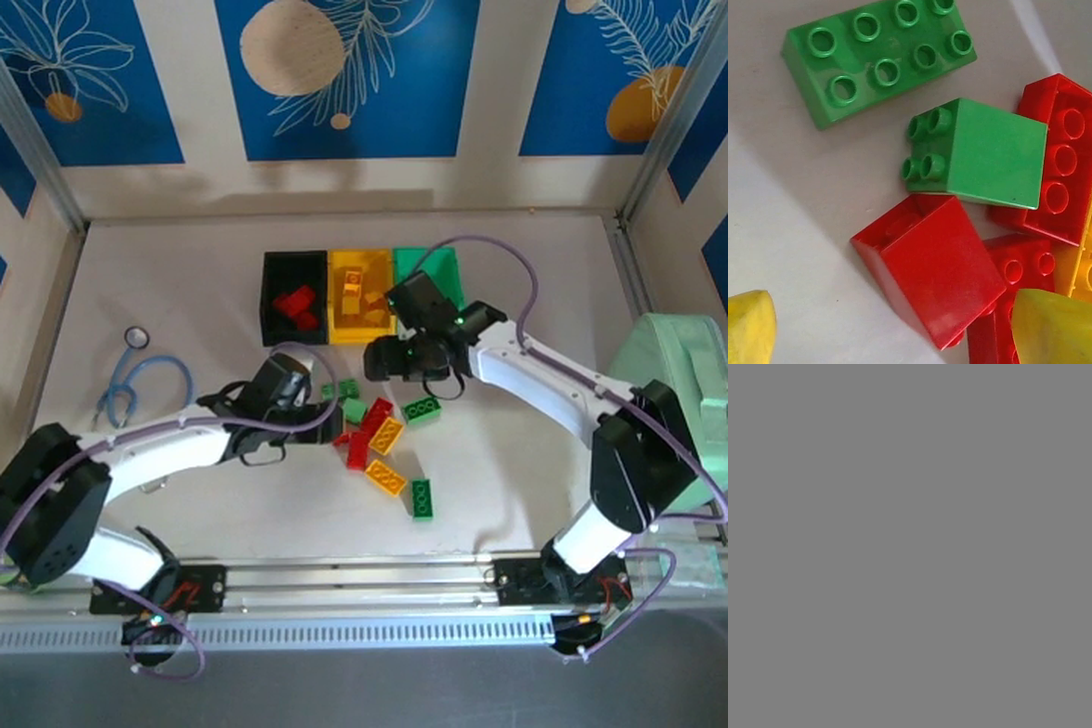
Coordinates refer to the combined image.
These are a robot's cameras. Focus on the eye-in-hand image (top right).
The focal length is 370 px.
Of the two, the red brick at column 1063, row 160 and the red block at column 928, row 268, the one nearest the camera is the red block.
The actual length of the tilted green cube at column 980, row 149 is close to 50mm.
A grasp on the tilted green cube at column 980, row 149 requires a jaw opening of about 32mm.
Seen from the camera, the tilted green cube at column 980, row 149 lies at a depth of 121mm.
